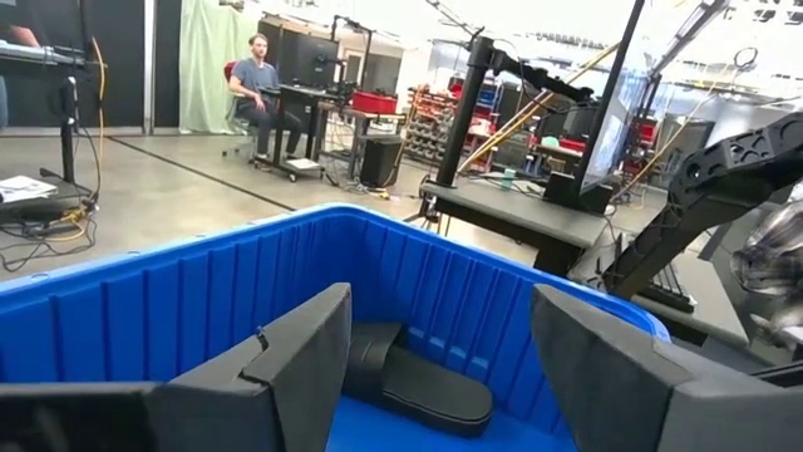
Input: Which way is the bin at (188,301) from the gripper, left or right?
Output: left
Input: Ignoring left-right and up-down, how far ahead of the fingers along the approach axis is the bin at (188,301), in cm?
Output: roughly 22.9 centimeters
